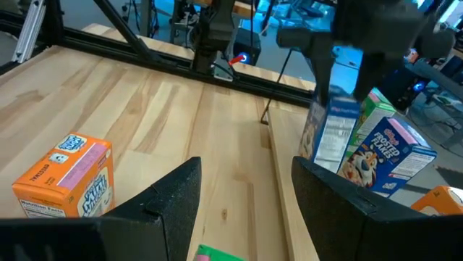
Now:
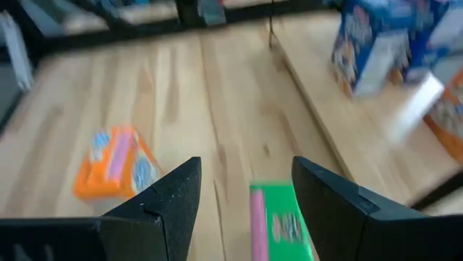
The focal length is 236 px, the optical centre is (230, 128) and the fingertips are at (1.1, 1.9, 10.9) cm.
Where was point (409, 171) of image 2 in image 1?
out of view
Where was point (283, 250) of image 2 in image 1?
out of view
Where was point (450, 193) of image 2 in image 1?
out of view
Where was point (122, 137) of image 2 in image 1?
[95, 147]
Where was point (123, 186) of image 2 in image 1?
[70, 199]
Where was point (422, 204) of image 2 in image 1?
out of view
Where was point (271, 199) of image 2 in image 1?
out of view
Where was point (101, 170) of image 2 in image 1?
[57, 173]
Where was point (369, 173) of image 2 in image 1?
out of view
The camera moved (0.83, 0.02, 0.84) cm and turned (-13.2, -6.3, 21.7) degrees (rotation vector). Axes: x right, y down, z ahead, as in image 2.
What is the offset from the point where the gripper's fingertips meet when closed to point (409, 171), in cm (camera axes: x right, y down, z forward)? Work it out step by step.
Match in image 1: out of view, so can't triangulate
Depth: about 26.4 cm
Right of the camera: about 20.4 cm
Down from the camera: about 4.9 cm
From the fingertips = (right, down, depth) - fingertips = (20.4, 4.9, 26.4) - (1.1, 1.9, 10.9) = (19.3, 3.0, 15.5) cm
Would the fingertips close on that exact spot? no
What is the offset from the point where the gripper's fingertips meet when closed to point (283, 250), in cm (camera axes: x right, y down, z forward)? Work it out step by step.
Match in image 1: out of view, so can't triangulate
Depth: about 15.6 cm
Right of the camera = (x - centre x) * depth / focal length = (283 - 230) * 15.6 / 236 = 3.5 cm
Down from the camera = (y - centre y) * depth / focal length = (250 - 128) * 15.6 / 236 = 8.1 cm
From the fingertips = (right, down, depth) - fingertips = (3.5, 8.1, 15.6) - (1.1, 1.9, 10.9) = (2.4, 6.2, 4.7) cm
Would the fingertips close on that exact spot? no
